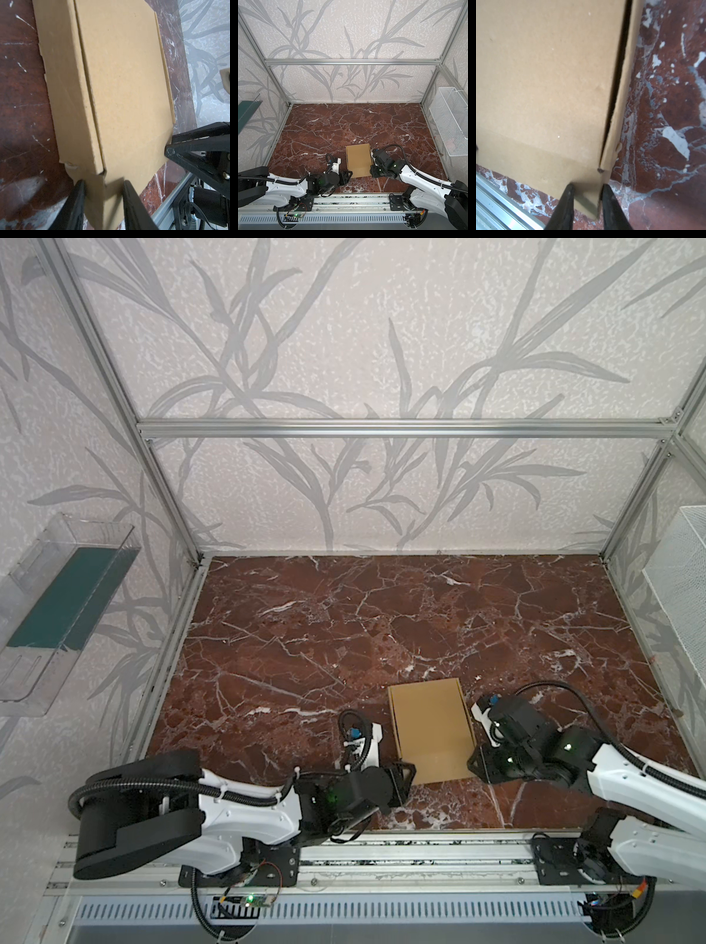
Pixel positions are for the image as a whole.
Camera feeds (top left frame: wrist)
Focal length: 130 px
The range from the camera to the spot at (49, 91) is 4.1 inches.
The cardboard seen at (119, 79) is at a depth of 4.3 inches.
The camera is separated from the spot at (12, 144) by 3.3 inches.
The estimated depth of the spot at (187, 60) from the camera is 25.3 inches.
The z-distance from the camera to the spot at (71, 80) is 3.3 inches.
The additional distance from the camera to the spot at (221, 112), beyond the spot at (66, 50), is 18.9 inches.
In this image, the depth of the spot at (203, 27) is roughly 23.6 inches.
